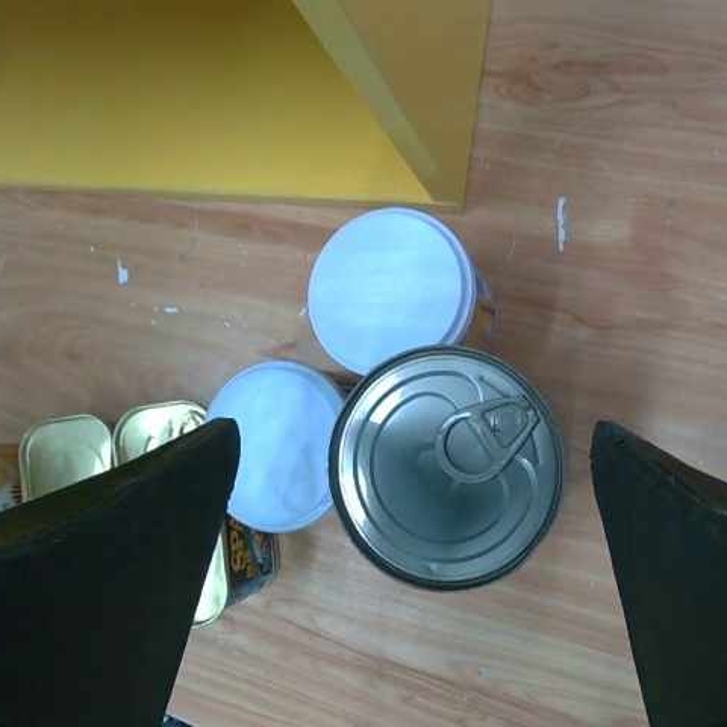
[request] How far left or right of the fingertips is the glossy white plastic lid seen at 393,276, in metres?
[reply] 0.011 m left
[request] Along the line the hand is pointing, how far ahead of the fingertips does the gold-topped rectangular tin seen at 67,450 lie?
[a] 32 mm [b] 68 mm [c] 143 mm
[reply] [b] 68 mm
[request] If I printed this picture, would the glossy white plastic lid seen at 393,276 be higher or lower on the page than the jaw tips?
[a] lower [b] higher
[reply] [b] higher
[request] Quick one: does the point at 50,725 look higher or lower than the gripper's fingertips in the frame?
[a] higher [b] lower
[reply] [b] lower
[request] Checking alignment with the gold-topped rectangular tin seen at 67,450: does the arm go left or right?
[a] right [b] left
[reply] [b] left
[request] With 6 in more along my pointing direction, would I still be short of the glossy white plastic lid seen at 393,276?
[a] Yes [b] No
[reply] [b] No
